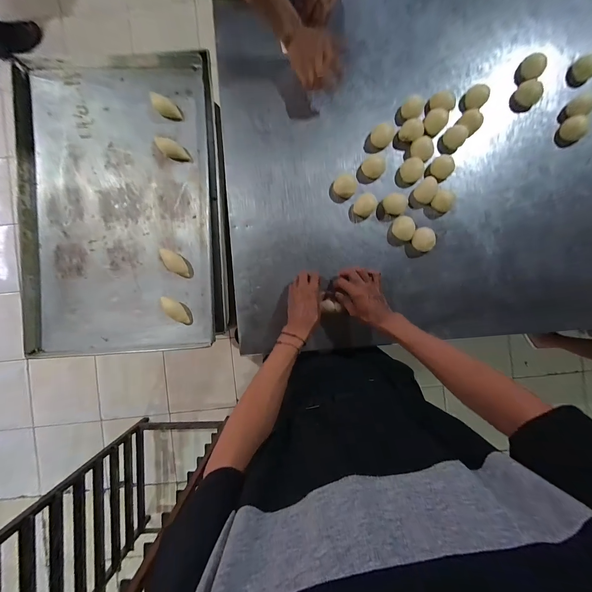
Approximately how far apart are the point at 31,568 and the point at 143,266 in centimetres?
108.5

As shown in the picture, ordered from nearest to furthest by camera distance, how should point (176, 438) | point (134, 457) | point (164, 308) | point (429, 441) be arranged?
point (429, 441) < point (164, 308) < point (134, 457) < point (176, 438)

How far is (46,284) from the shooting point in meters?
0.619

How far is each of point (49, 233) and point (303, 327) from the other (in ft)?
2.203

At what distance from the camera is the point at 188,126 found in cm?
62.9

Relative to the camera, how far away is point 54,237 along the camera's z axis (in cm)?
62.3

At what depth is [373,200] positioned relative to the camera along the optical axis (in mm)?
598

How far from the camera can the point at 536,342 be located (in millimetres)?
1382

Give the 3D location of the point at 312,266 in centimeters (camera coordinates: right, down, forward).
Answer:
(4.0, -7.2, 61.1)

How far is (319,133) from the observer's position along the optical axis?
0.618 meters

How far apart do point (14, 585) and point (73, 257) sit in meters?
1.029

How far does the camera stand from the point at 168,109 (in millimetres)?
615

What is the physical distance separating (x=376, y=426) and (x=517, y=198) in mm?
628

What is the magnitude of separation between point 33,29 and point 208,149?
2.000m

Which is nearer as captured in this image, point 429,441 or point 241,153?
point 429,441

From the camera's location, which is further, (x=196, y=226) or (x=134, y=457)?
(x=134, y=457)

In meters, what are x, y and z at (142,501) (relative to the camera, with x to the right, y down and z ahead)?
(-0.837, 1.119, 1.363)

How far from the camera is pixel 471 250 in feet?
1.988

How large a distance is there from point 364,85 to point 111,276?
786mm

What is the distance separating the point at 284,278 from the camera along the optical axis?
607mm

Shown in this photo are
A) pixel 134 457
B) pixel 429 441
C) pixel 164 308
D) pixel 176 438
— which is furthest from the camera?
pixel 176 438

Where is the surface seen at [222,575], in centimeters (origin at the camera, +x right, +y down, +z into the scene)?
(-6.1, 23.3, 20.9)

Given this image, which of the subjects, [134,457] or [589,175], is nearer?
[589,175]
